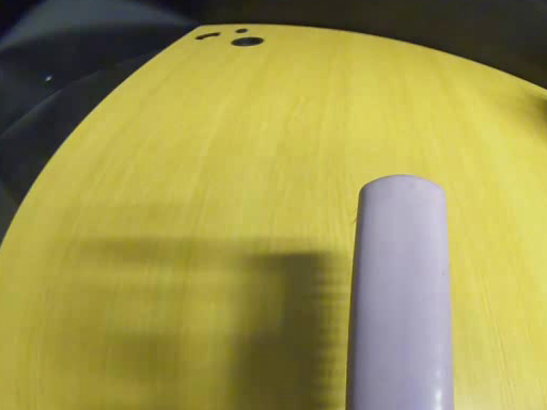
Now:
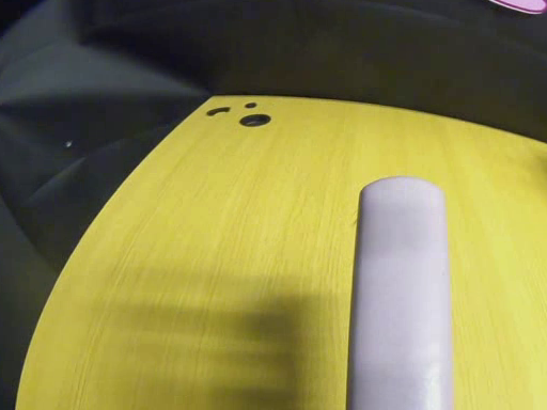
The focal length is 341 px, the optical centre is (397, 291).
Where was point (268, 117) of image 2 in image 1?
[260, 40]
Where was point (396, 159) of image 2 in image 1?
[395, 83]
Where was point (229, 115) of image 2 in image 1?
[218, 39]
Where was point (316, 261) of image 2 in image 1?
[323, 164]
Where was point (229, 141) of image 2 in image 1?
[215, 64]
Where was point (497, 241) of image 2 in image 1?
[497, 163]
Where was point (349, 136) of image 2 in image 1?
[346, 60]
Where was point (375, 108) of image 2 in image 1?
[368, 39]
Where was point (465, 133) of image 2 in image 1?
[457, 69]
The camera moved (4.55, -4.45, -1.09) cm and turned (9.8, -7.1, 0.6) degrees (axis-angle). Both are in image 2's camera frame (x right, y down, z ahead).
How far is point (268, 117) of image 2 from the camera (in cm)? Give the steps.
In image 1: (260, 40)
Lens distortion: too large to triangulate
Depth by eye ≈ 46.0 cm
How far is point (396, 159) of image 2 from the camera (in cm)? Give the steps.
In image 1: (395, 83)
Lens distortion: too large to triangulate
Depth by eye ≈ 44.5 cm
